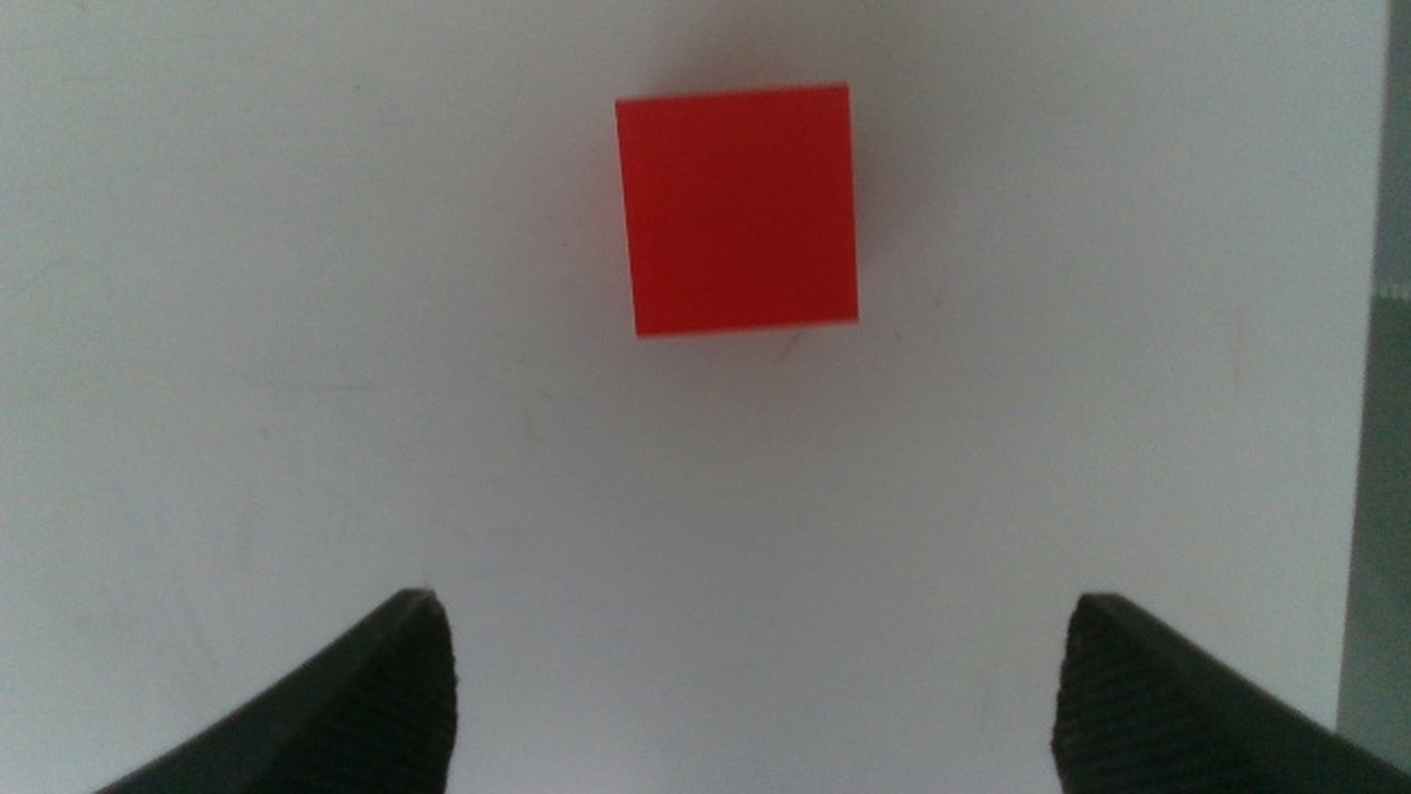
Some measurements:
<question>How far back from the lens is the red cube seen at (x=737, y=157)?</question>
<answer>204 millimetres</answer>
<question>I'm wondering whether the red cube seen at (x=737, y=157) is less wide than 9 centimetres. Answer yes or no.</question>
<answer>yes</answer>
